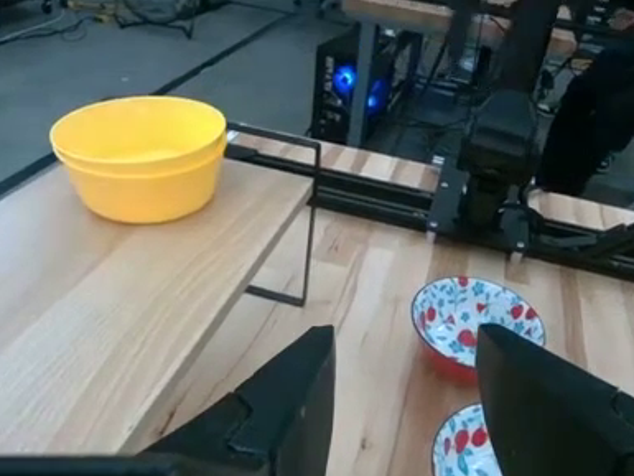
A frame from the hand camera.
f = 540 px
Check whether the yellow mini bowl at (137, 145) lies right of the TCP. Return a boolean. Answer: false
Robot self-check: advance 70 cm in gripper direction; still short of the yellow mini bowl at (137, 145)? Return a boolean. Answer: false
